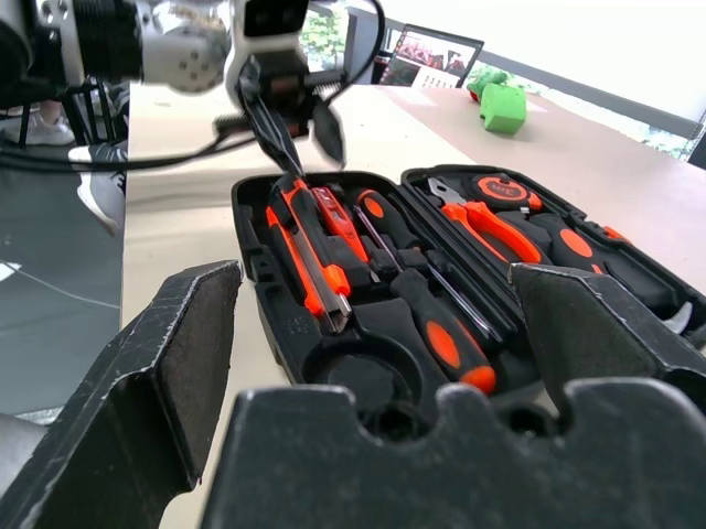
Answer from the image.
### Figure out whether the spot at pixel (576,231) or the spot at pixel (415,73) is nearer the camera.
spot at pixel (576,231)

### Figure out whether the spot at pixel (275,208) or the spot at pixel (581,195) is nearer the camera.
spot at pixel (275,208)

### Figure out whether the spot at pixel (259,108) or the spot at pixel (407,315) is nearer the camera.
spot at pixel (407,315)

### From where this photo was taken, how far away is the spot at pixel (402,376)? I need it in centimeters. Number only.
22

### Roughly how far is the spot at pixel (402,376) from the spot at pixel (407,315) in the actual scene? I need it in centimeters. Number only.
4

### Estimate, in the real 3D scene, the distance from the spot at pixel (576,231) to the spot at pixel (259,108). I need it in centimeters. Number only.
27

